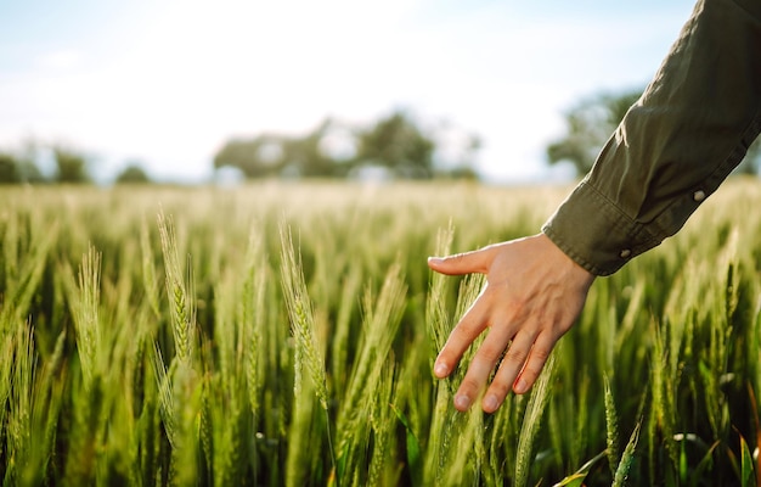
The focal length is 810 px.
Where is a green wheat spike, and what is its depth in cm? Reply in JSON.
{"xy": [302, 322], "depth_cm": 72.9}
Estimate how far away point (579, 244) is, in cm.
84.1
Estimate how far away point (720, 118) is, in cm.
81.4
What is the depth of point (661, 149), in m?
0.813
